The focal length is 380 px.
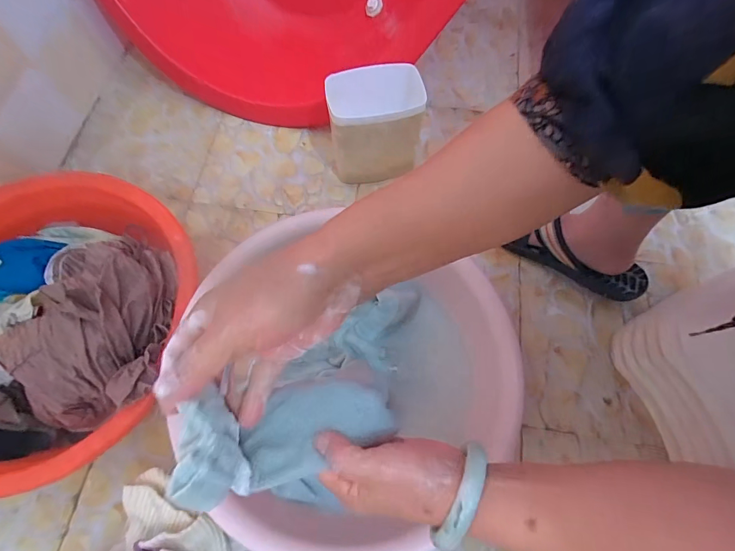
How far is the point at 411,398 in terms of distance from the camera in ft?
1.572

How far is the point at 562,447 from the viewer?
533 millimetres

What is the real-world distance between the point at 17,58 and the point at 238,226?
1.481 feet

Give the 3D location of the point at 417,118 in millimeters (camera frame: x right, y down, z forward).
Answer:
(77, -241, 577)

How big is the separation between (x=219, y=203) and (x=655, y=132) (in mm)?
627

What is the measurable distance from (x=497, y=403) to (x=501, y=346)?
71 millimetres

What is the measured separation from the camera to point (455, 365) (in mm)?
488

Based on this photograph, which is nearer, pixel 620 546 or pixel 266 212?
pixel 620 546

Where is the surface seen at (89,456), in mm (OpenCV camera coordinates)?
(-302, 197, 408)

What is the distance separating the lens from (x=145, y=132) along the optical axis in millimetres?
728

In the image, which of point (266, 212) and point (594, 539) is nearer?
point (594, 539)

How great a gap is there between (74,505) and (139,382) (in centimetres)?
24.7

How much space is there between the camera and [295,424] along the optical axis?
292 millimetres

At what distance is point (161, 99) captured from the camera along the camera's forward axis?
2.504ft

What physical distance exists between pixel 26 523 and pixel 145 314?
0.323 m

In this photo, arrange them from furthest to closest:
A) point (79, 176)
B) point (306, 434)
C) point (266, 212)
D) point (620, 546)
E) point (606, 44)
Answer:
point (266, 212), point (79, 176), point (306, 434), point (620, 546), point (606, 44)

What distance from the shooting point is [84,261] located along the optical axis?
472 millimetres

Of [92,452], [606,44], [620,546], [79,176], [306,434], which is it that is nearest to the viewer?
[606,44]

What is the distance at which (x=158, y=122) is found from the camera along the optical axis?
2.420 feet

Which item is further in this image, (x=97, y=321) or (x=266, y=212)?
(x=266, y=212)

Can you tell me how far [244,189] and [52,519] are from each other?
0.541 meters

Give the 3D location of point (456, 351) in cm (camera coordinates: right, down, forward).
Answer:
(11.7, 10.0, 49.2)

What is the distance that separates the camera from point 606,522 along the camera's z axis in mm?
230
